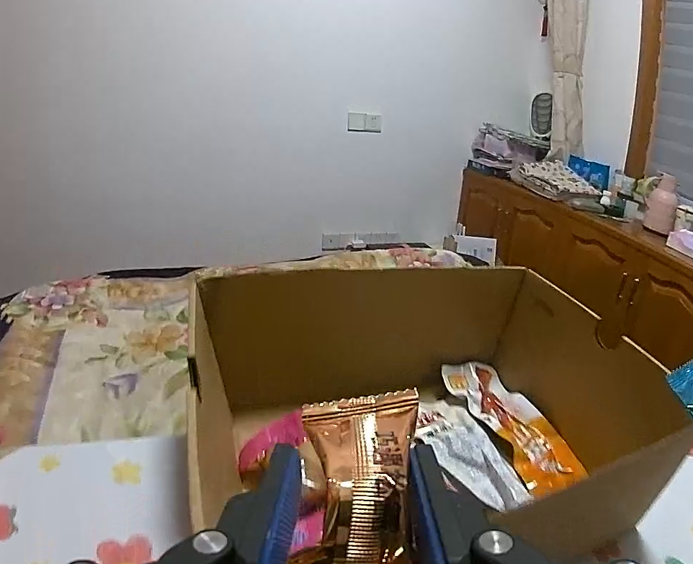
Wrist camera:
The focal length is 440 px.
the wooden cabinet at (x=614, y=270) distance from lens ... 142 cm
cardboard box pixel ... (x=361, y=314)
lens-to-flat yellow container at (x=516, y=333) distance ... No flat yellow container visible
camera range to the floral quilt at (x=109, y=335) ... 94 cm
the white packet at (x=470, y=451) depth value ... 32 cm
